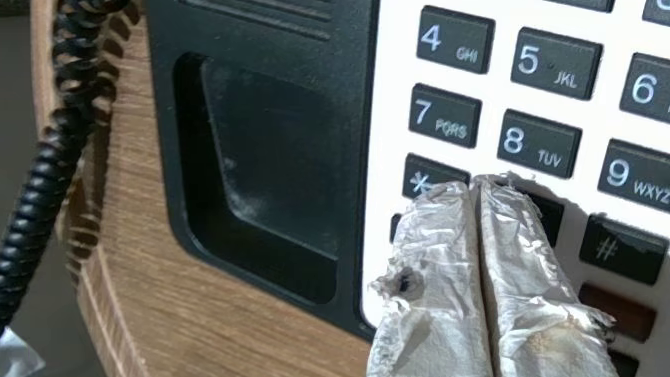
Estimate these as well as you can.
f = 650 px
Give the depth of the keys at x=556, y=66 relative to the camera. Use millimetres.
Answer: ~108 millimetres
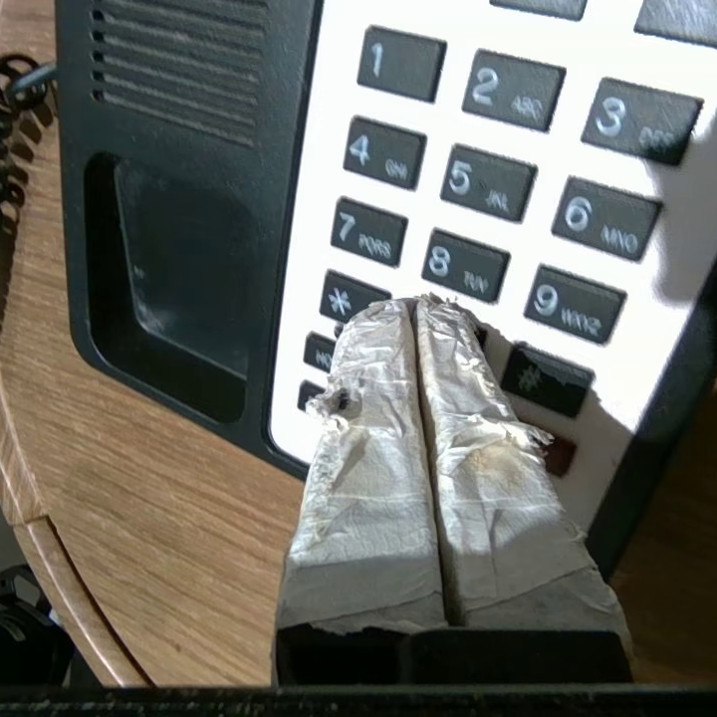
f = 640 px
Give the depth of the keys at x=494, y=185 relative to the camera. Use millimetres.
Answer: ~103 millimetres
